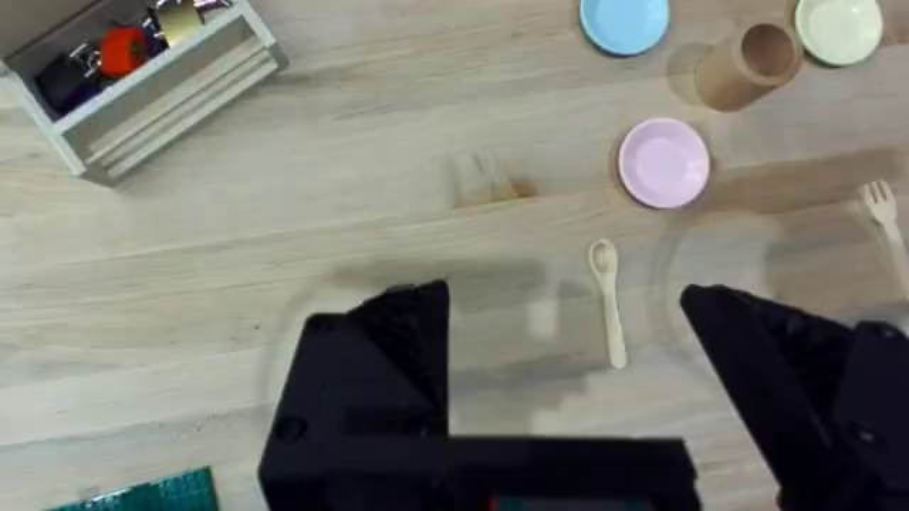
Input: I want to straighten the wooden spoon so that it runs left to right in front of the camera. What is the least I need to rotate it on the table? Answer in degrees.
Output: approx. 86°
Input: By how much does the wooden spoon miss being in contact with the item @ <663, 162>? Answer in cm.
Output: approx. 4.3 cm
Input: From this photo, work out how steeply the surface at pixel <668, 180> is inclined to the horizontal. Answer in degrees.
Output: approx. 4°
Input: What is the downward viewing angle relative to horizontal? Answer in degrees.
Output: approx. 84°
